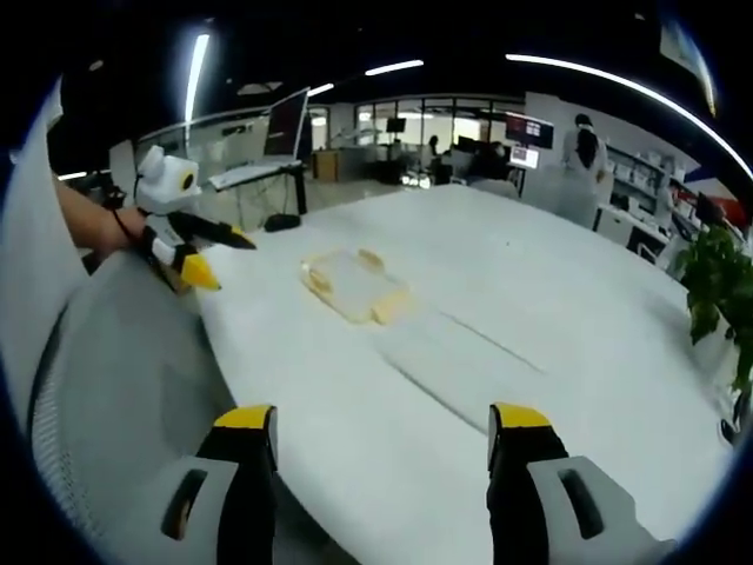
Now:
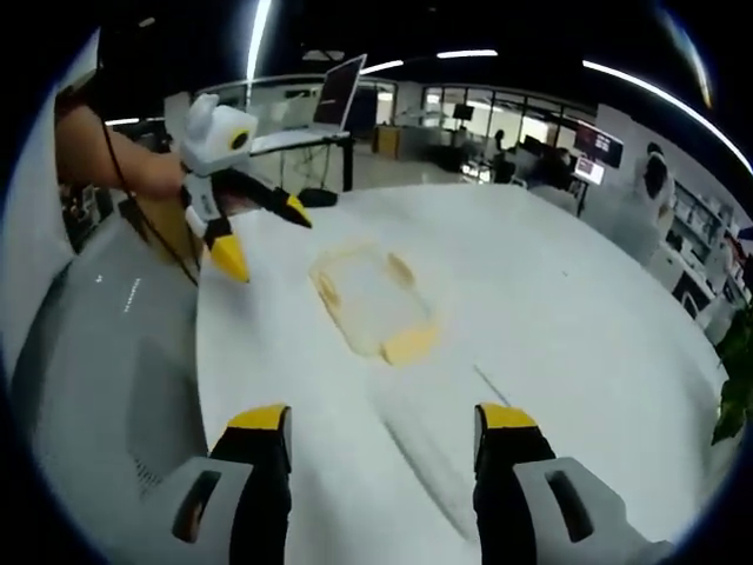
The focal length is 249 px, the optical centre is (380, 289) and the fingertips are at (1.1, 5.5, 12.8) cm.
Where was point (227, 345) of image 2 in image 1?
[241, 341]
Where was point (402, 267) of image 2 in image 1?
[372, 256]
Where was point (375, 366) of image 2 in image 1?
[370, 328]
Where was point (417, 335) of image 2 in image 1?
[397, 302]
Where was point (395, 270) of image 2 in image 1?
[366, 259]
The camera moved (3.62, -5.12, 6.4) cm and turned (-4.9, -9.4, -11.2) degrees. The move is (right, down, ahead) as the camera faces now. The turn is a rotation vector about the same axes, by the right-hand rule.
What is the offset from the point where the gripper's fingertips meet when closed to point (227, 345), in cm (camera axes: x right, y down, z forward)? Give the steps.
Match in image 1: (241, 341)
Lens distortion: too large to triangulate
Estimated depth ≈ 23.1 cm
Right of the camera ≈ -16.7 cm
Down from the camera ≈ 6.1 cm
Offset = (right, down, depth) - fingertips = (-16.7, 6.1, 23.1) - (1.1, 5.5, 12.8) = (-17.8, 0.6, 10.3) cm
Between the fingers? no
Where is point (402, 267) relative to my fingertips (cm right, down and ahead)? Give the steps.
Match in image 1: (372, 256)
Lens distortion: small
With the camera's turn undone = (372, 256) rotated by (4.9, 9.4, 11.2) degrees = (422, 237)
Disparity in y = 237 - 267 = -30 px
Pixels from centre = 237 - 289 = -52 px
Depth = (focal length * move down - pixels from centre * move ahead) / disparity = (249 * (-5.12) - (-52) * 6.4) / (-30) = (-1274.88 - (-332.8)) / (-30) = -942.08 / (-30) = 31.4 cm
Right of the camera = (x - centre x) * depth / focal length = (402 - 380) * 31.4 / 249 = 2.8 cm
Down from the camera = (y - centre y) * depth / focal length = (267 - 289) * 31.4 / 249 = -2.8 cm
Offset = (right, down, depth) - fingertips = (2.8, -2.8, 31.4) - (1.1, 5.5, 12.8) = (1.7, -8.3, 18.6) cm
Between the fingers? no
